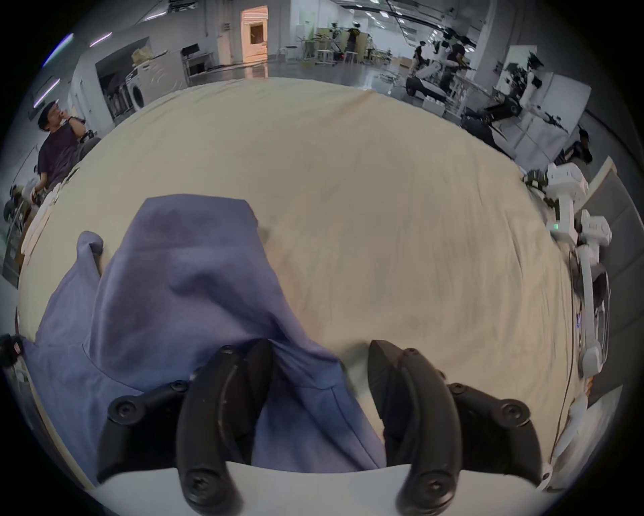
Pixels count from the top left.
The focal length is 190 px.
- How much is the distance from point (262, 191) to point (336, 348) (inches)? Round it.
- 5in.
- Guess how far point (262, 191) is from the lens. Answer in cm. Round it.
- 15cm.
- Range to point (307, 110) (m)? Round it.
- 0.25m.
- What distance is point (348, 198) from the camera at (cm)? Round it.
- 16cm.
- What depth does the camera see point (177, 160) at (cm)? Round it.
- 17cm.
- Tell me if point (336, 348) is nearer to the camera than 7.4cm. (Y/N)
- N.
